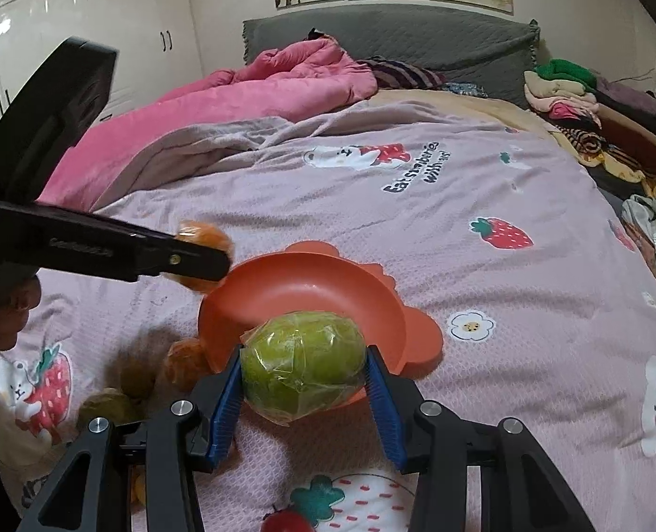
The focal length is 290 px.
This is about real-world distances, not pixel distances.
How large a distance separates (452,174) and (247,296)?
33.8 cm

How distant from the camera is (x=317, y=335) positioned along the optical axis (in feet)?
0.322

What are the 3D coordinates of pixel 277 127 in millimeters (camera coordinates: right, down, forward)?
(-101, -291, 554)

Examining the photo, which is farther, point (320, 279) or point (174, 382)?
point (320, 279)

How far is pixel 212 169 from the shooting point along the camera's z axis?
442 millimetres

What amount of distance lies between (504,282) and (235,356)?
214 mm

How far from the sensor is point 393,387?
8.7cm

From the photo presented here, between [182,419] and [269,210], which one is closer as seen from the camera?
[182,419]

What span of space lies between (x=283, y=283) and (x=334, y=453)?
0.459 ft

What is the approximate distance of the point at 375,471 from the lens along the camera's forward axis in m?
0.124

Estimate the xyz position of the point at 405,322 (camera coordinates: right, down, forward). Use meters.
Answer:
(0.050, 0.036, 0.180)

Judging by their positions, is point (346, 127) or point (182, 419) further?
point (346, 127)

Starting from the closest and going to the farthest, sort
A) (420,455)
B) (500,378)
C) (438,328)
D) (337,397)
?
(420,455)
(337,397)
(500,378)
(438,328)

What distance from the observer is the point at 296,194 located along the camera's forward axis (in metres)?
0.334

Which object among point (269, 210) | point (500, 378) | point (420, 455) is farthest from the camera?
point (269, 210)

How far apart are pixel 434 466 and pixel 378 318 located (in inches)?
5.73

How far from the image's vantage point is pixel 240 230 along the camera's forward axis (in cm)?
29.2

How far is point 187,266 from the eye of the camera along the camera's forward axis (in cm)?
13.9

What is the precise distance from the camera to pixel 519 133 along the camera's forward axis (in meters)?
0.607

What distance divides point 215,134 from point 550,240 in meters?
0.518

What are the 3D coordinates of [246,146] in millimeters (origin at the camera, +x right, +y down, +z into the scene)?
(-142, -214, 471)

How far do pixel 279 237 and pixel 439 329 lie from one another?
0.571 ft

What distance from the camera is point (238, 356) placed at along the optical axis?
102mm
